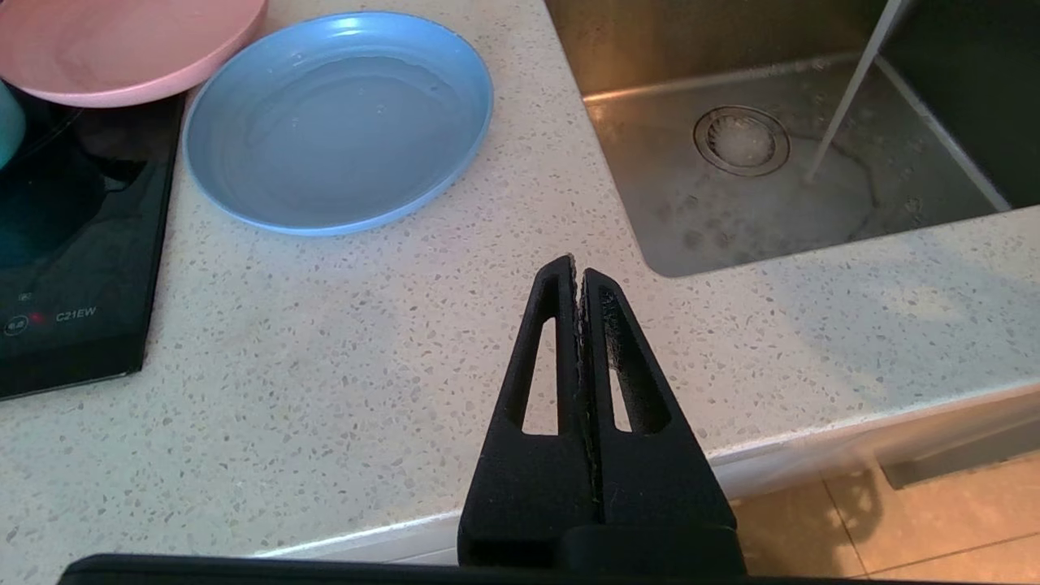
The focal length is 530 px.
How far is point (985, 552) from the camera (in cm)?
100.2
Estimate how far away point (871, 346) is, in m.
0.287
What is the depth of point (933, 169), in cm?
63.1
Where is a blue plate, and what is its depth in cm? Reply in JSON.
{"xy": [338, 118], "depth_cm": 38.4}
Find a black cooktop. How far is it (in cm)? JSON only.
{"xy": [72, 267], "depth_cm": 33.8}
